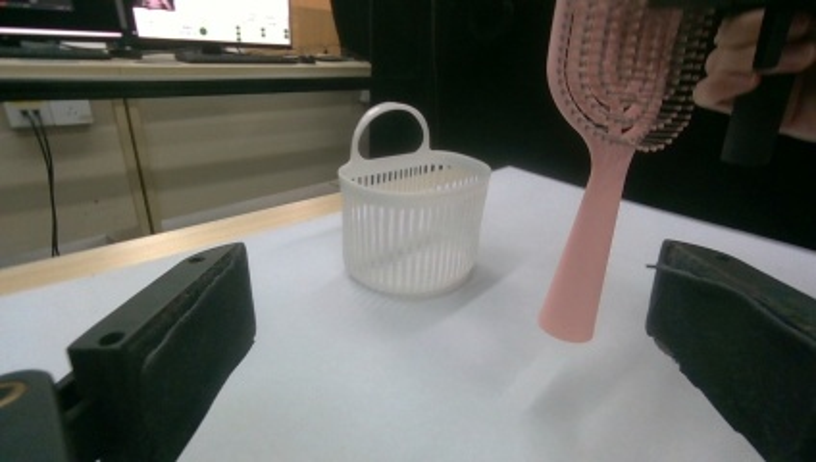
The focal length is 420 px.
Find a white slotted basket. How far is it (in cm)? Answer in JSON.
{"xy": [414, 226], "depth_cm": 30.9}
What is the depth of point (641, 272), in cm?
41.0
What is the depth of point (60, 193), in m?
1.180
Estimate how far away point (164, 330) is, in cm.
6.1
